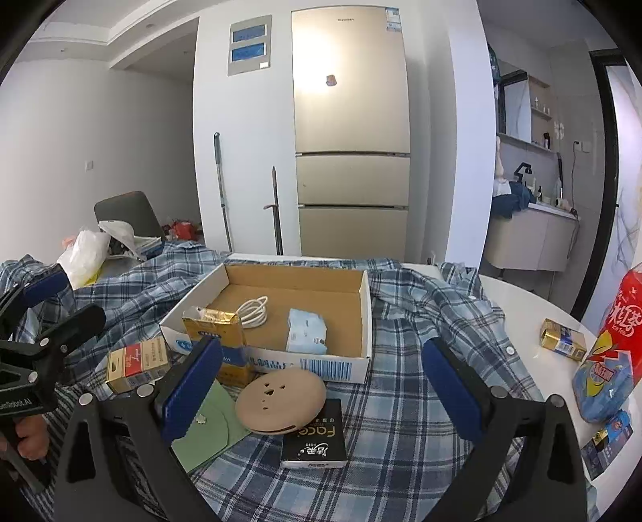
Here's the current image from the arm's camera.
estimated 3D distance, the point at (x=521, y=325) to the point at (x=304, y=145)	1050 mm
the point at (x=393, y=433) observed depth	173 mm
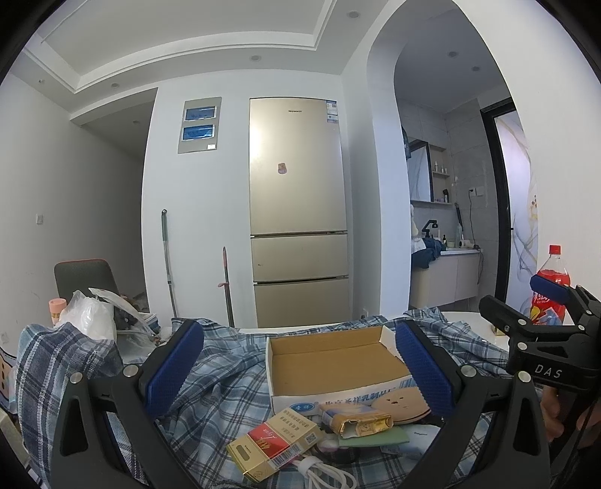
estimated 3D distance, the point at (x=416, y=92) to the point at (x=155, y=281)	2849 mm
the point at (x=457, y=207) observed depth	1934 mm
